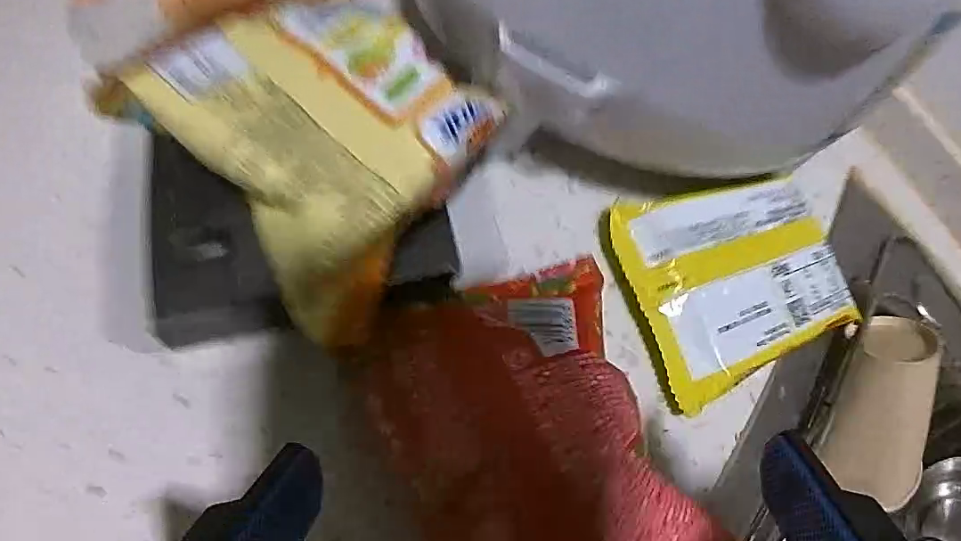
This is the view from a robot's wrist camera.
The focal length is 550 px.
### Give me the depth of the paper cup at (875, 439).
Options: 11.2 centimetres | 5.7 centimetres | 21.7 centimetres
21.7 centimetres

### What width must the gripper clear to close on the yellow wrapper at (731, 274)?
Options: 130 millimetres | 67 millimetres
67 millimetres

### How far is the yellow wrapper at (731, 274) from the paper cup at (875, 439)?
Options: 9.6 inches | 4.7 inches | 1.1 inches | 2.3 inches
4.7 inches

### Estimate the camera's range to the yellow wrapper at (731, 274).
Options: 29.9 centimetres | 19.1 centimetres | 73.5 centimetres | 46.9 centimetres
19.1 centimetres

